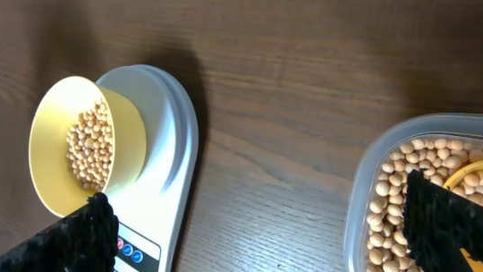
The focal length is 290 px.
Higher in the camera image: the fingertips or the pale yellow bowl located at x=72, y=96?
the pale yellow bowl located at x=72, y=96
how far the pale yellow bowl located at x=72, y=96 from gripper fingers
24.4 centimetres
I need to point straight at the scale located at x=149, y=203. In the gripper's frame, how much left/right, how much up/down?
left by 9.6 centimetres, down by 12.6 centimetres
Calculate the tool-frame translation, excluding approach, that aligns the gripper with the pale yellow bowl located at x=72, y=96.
left by 16.7 centimetres, down by 2.9 centimetres
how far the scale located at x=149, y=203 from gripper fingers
21.3 centimetres
